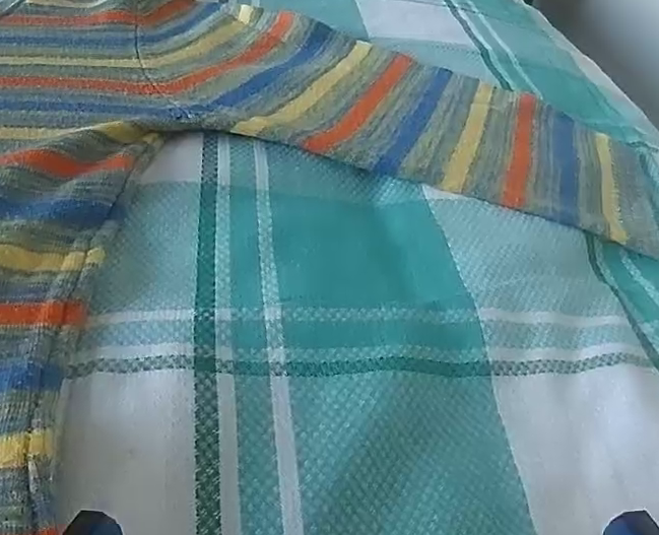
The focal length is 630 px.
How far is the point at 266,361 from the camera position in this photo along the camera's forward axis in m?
0.187

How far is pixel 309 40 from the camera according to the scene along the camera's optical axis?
0.359m

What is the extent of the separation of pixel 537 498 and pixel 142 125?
217mm

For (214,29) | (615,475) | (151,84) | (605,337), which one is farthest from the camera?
(214,29)

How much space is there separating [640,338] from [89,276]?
20.8cm

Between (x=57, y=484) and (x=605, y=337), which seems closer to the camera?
(x=57, y=484)

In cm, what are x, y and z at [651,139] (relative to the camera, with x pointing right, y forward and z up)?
(21.1, 36.9, 9.0)

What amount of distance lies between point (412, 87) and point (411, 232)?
124mm

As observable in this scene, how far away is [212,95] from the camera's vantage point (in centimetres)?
29.7

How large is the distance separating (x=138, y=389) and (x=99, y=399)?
1.2 centimetres

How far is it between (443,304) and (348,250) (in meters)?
0.041

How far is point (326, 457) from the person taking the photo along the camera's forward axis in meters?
0.166

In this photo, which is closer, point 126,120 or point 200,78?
point 126,120

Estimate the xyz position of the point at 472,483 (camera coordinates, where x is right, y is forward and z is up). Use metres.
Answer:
(0.041, 0.169, -0.062)

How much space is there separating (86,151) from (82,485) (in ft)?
0.483

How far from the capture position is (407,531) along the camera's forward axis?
154 mm

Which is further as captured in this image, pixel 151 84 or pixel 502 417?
pixel 151 84

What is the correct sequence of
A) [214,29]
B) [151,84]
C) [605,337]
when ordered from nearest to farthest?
[605,337] → [151,84] → [214,29]

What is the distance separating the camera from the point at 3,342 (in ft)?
0.555

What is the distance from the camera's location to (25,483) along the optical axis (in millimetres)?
138

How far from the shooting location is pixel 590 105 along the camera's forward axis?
0.381 meters

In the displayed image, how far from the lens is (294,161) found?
0.270 metres

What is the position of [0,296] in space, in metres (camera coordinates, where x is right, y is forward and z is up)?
(-0.106, 0.181, -0.007)
